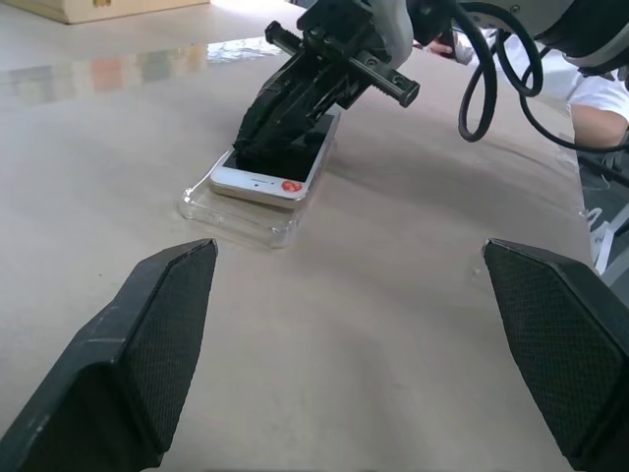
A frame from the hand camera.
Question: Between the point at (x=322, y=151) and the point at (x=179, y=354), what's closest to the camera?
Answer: The point at (x=179, y=354).

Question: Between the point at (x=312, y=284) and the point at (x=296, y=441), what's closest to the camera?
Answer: The point at (x=296, y=441).

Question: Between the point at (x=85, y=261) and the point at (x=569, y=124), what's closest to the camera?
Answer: The point at (x=85, y=261).

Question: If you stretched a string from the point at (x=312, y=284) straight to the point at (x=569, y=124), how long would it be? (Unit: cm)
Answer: Approx. 49.6 centimetres.

